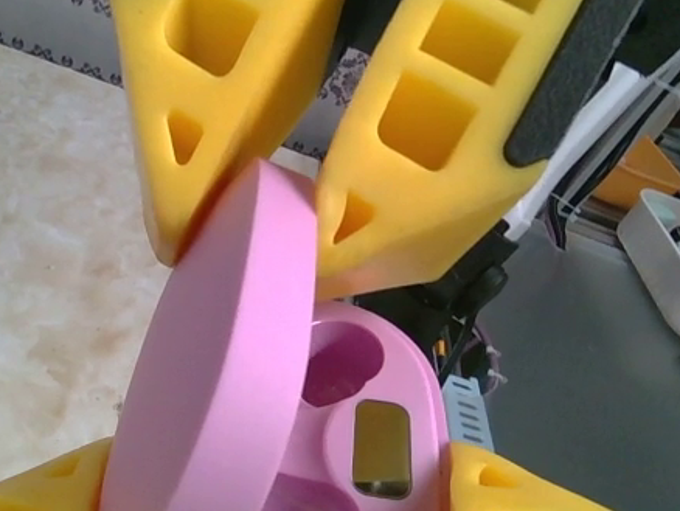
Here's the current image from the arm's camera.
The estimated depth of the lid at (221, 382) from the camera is five centimetres.
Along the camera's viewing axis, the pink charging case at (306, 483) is eight centimetres out.
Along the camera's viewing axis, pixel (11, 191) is forty-seven centimetres out.
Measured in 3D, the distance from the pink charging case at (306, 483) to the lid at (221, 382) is three centimetres.
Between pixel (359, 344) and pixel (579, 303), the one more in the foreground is pixel (359, 344).
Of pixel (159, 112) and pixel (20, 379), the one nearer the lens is pixel (159, 112).
